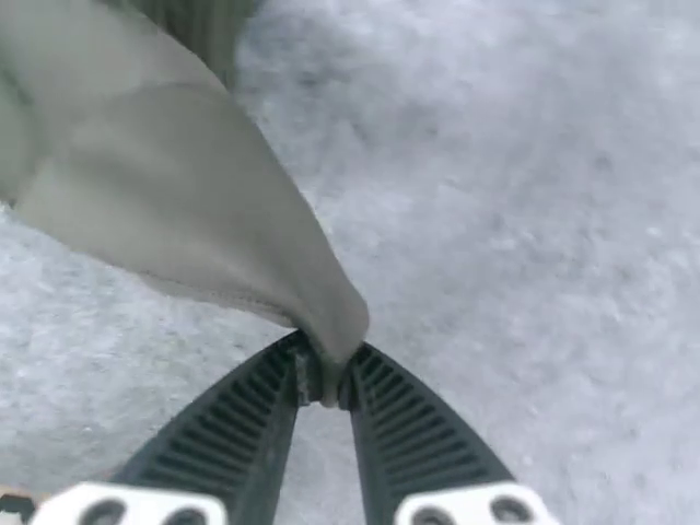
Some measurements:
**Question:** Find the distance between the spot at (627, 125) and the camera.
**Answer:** ~258 millimetres

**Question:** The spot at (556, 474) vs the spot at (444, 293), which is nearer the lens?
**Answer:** the spot at (444, 293)

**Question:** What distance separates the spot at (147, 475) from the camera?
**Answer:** ~80 millimetres

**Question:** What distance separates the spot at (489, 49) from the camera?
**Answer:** ~238 millimetres

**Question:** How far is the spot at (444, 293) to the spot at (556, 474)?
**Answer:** ~143 millimetres

